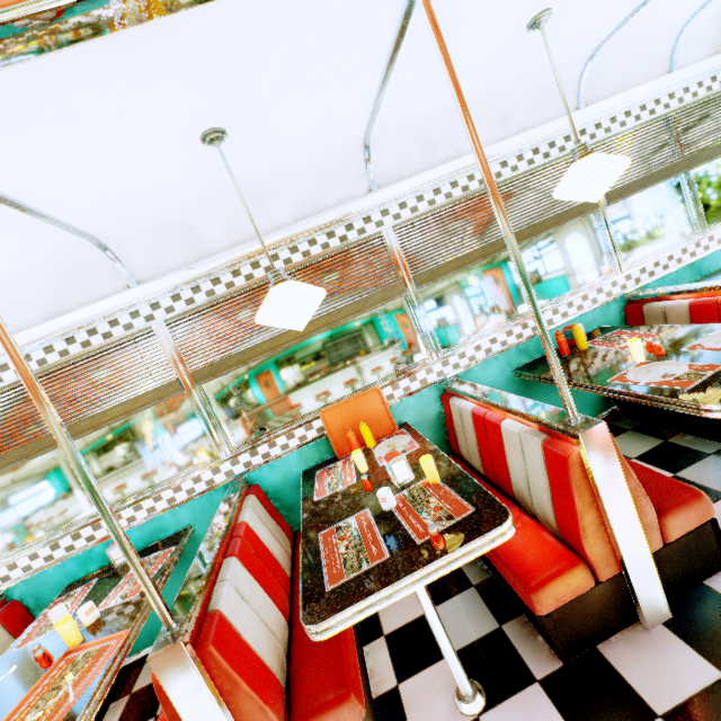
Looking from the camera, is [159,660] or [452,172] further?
[452,172]

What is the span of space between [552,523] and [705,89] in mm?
4395

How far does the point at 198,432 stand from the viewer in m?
2.98

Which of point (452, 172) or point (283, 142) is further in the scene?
point (452, 172)

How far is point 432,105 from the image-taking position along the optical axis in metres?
2.60

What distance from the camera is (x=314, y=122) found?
2.17m

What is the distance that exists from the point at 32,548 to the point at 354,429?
8.76 feet

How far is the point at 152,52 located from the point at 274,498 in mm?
2911

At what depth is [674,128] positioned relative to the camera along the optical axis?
3.39m

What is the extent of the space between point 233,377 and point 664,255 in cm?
419

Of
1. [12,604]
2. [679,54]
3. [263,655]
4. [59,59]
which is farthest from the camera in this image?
[679,54]

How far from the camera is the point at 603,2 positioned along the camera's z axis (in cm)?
224

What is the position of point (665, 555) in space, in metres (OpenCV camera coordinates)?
(1.54, 0.99, 1.82)

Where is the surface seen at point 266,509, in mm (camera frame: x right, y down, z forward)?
(-753, 1194, 2885)

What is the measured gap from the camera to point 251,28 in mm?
1361

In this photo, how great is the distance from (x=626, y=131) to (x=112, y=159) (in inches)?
163

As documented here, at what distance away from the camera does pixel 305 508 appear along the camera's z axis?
2420 mm

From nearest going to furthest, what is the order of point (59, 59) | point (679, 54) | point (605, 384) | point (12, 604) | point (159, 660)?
point (59, 59)
point (159, 660)
point (605, 384)
point (12, 604)
point (679, 54)

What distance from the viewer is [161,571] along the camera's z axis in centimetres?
242

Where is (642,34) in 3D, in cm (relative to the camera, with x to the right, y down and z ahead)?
(229, -265, 293)

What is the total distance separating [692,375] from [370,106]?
97.2 inches

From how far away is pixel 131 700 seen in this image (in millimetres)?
2701

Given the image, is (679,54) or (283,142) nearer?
(283,142)
